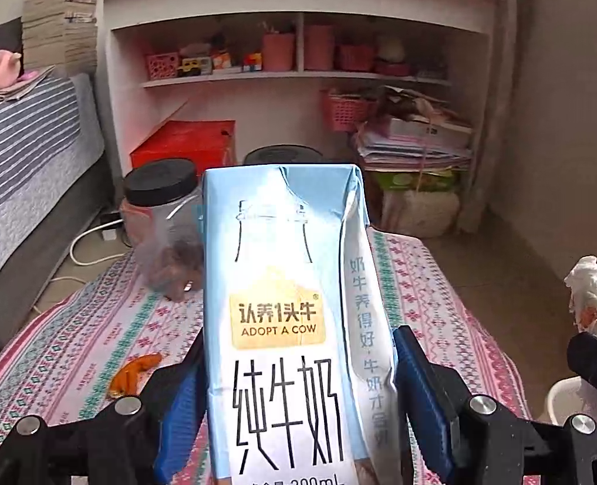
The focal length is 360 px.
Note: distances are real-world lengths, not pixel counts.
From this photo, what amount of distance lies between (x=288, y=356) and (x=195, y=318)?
0.355 m

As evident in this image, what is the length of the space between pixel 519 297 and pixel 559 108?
1.679ft

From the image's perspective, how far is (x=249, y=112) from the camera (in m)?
1.218

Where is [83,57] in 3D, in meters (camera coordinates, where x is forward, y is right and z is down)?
(0.890, -0.691, -0.590)

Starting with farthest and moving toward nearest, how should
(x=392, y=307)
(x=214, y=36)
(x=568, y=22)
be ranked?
(x=214, y=36) → (x=568, y=22) → (x=392, y=307)

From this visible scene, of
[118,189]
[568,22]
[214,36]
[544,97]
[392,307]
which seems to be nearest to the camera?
[392,307]

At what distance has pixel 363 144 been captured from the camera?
95.3cm

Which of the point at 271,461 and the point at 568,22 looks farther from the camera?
the point at 568,22

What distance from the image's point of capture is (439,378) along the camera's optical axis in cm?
8.4

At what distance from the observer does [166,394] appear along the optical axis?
3.12 inches

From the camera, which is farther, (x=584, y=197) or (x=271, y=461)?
(x=584, y=197)

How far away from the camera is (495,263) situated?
94.2cm

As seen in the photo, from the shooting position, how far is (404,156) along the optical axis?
931 millimetres

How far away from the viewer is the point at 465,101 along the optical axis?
3.109ft

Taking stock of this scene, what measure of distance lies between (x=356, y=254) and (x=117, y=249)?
1072 mm

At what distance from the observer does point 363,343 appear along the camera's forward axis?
0.098 m

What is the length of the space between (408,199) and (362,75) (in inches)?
16.67

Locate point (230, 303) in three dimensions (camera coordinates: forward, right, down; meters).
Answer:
(0.097, -0.019, 0.017)

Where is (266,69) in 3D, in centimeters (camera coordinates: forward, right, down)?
(103.2, -10.3, -54.0)

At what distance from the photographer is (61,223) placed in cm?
87.6

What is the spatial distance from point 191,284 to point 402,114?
2.444 ft

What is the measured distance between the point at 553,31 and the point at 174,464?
107.8 centimetres
